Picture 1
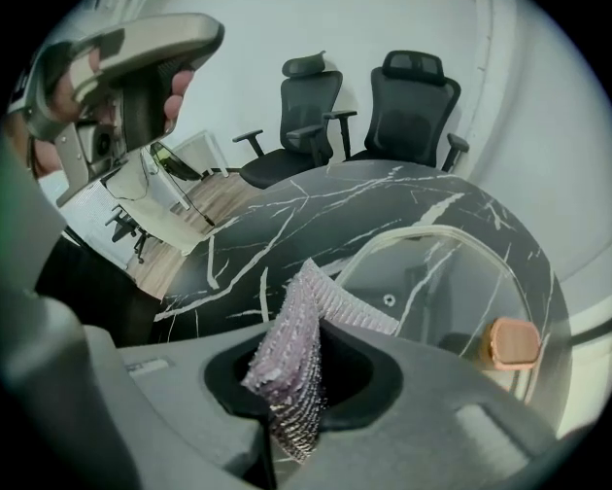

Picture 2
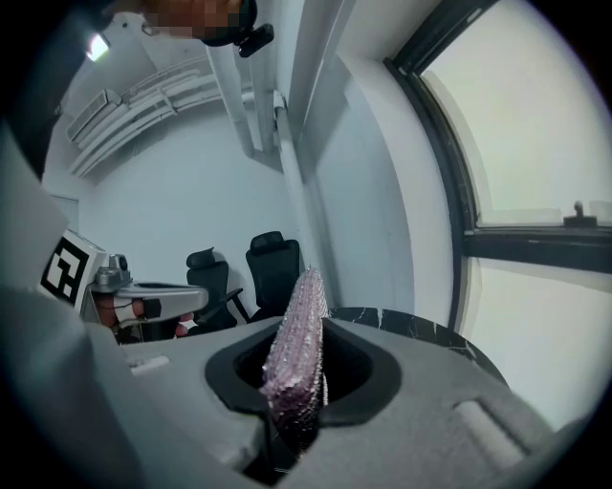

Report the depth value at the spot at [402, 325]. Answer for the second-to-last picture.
115 millimeters
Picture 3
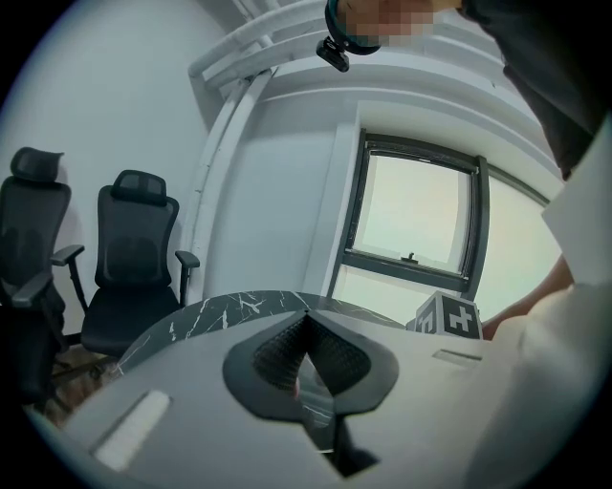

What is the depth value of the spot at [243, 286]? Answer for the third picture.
830 millimeters
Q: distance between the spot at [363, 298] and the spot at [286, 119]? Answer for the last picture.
1299 millimeters
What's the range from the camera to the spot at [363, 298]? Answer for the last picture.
901 millimeters
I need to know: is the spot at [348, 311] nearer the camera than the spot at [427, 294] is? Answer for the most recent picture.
yes
